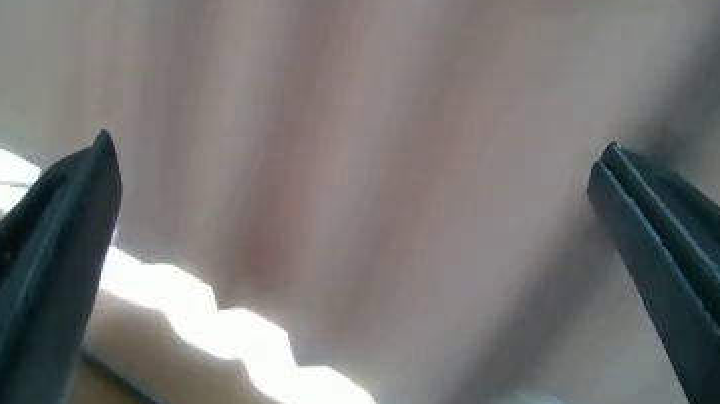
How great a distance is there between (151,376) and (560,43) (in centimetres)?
82.5

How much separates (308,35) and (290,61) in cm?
4.4

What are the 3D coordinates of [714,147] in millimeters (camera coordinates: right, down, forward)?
(354, -54, 672)

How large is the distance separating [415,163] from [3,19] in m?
0.731

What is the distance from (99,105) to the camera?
3.342ft

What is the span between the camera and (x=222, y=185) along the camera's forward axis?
0.990 m

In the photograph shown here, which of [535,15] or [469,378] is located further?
[469,378]

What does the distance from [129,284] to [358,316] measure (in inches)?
17.97

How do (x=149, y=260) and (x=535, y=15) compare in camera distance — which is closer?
(x=535, y=15)

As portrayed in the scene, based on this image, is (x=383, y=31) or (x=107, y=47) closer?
(x=383, y=31)

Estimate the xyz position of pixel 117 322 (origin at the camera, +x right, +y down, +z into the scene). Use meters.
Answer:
(-0.432, 0.216, 1.138)

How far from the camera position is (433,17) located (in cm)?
69.9

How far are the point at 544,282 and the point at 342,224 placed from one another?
10.88 inches

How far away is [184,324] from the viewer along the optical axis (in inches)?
46.21

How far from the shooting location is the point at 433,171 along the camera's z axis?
2.750 ft

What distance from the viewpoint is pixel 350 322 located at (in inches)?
41.02

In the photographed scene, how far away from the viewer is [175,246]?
1.142m

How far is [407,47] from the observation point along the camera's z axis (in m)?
0.732

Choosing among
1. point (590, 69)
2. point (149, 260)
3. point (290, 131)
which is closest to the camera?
point (590, 69)

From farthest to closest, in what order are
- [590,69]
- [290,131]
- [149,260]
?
1. [149,260]
2. [290,131]
3. [590,69]

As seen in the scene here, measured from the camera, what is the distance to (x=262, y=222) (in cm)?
101.3

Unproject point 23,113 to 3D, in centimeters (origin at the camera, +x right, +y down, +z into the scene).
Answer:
(-60.0, -15.8, 111.7)
